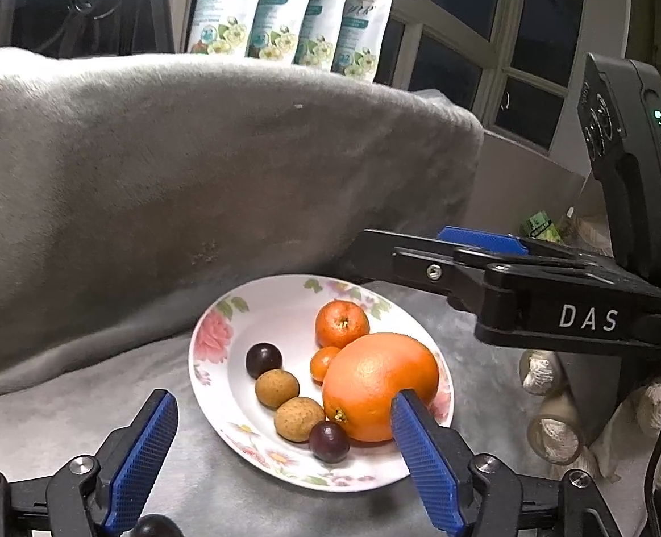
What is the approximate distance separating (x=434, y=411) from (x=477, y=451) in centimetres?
5.4

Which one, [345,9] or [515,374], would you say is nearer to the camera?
[515,374]

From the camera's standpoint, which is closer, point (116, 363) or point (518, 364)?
point (116, 363)

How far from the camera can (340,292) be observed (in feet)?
0.951

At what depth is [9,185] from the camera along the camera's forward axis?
11.4cm

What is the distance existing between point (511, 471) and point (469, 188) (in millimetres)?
385

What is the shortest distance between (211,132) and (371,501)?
0.234m

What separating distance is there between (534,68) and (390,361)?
195.8cm

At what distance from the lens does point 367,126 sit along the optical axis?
0.260 m

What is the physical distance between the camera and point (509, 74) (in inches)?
58.91

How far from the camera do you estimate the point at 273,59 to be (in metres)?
0.359

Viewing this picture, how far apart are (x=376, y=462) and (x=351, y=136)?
0.737 ft

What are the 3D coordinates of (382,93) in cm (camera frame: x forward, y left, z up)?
(25.7, -4.5, 14.2)

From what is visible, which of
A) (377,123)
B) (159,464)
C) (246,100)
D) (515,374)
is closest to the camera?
(159,464)

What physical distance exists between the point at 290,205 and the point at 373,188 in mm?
84

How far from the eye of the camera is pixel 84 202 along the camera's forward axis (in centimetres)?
14.8

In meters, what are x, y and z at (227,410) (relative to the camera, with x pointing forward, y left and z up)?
(0.176, 0.056, -0.079)

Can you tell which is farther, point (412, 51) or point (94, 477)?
point (412, 51)

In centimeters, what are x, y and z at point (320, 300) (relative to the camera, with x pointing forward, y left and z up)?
(28.4, 0.8, -2.6)

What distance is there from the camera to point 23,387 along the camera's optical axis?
159mm

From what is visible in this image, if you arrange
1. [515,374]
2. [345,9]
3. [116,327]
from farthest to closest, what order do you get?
[345,9], [515,374], [116,327]

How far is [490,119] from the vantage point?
167.0 cm

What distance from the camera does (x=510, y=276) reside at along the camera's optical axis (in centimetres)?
8.3
